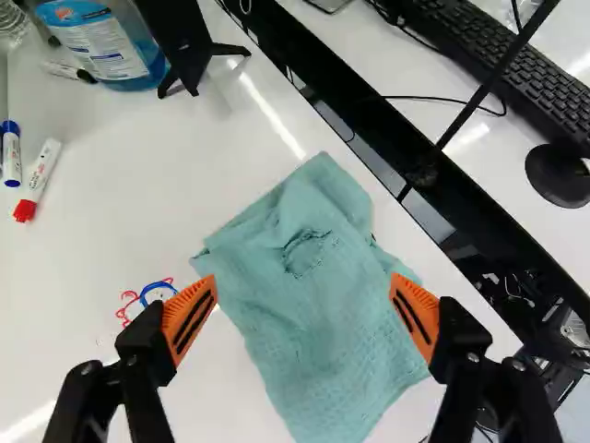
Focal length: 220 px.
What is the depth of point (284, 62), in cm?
34.6
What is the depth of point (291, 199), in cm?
22.7
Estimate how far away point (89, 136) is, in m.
0.313
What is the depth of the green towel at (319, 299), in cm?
21.9
